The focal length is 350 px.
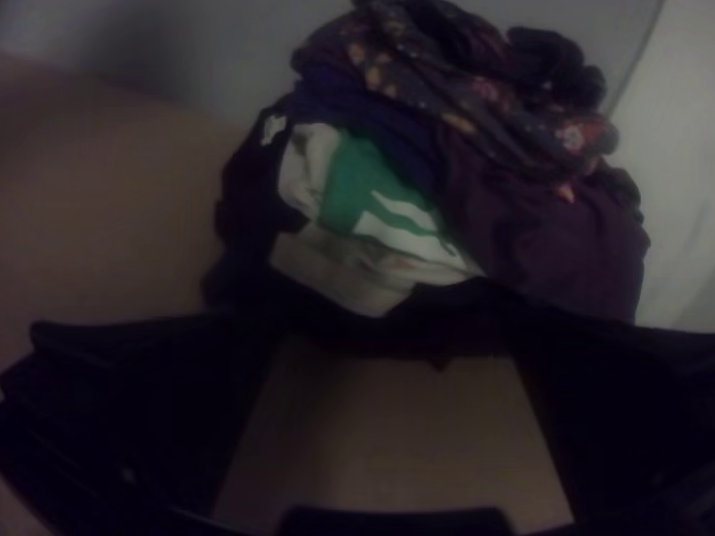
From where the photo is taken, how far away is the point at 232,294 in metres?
0.234

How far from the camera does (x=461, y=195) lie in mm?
182

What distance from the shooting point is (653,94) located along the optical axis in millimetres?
511

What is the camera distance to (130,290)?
8.08 inches

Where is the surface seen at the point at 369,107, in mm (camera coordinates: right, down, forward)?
(6, -96, 191)

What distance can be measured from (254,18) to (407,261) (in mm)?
582

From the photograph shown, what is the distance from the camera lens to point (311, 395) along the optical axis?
20.8 cm

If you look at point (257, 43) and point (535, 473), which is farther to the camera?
point (257, 43)

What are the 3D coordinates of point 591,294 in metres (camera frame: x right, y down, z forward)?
(0.157, 0.022, 0.196)

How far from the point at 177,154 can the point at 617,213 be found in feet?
1.509

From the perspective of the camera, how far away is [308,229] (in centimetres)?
20.0

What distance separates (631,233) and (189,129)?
1.776 ft

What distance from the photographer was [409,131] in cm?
18.7

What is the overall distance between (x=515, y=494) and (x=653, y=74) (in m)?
0.890

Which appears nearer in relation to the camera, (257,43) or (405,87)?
(405,87)

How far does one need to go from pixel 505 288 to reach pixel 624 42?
0.733 metres

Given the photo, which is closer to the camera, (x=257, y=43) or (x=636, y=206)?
(x=636, y=206)

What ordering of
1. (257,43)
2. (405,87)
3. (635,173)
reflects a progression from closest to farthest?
(405,87) < (257,43) < (635,173)

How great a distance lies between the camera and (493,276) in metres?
0.193

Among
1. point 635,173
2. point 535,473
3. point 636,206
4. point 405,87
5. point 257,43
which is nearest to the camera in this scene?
point 405,87

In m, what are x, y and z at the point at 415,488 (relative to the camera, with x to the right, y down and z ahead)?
(0.030, 0.135, 0.176)

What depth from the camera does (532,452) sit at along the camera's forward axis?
0.720 ft

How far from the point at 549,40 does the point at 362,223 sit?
0.168 metres
